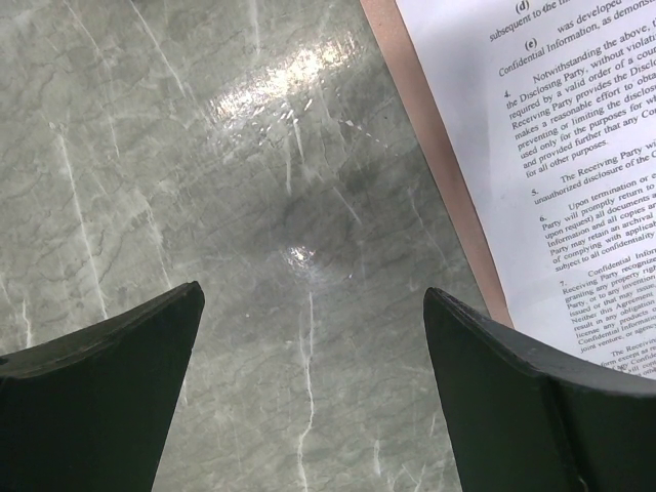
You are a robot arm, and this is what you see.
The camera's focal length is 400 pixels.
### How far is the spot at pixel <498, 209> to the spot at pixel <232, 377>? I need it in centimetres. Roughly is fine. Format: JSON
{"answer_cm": 16}

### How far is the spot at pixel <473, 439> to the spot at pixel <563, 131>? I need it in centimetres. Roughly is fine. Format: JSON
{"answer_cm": 13}

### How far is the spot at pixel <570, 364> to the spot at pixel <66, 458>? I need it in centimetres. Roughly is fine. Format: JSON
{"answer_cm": 10}

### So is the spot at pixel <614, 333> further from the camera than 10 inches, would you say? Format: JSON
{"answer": false}

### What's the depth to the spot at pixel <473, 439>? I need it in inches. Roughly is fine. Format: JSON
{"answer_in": 4}

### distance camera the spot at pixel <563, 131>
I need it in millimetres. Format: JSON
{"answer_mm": 159}

